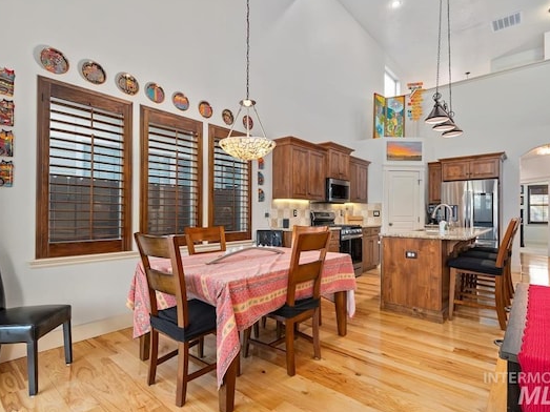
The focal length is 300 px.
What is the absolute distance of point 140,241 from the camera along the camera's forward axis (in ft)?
6.30

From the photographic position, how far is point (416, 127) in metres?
7.36

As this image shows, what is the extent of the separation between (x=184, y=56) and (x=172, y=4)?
22.1 inches

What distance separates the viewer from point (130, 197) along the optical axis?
315 cm

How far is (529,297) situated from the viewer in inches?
49.5

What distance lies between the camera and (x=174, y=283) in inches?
71.8

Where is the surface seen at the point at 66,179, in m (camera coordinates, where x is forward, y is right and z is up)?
(2.74, -1.88, 0.24)

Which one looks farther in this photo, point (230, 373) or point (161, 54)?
point (161, 54)

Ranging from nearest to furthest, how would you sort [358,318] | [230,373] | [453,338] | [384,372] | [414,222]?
[230,373] → [384,372] → [453,338] → [358,318] → [414,222]

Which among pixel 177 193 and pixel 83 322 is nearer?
pixel 83 322

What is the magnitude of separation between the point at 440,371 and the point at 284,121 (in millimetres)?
4025

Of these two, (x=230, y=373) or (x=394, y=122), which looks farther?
(x=394, y=122)

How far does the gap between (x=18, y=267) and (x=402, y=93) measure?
10.2m

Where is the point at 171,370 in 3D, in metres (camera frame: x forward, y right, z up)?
(2.24, -0.77, -1.24)

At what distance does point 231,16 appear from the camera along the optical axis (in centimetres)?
417

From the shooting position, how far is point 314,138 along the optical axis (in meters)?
5.73

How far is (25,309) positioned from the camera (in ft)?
7.36

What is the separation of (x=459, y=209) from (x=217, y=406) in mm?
6005

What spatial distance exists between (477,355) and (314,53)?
540 centimetres

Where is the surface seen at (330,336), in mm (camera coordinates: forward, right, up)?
(2810, 527, -1237)

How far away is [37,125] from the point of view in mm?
2569

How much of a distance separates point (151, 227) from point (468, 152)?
21.4 feet

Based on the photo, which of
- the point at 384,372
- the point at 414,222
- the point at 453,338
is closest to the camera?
the point at 384,372
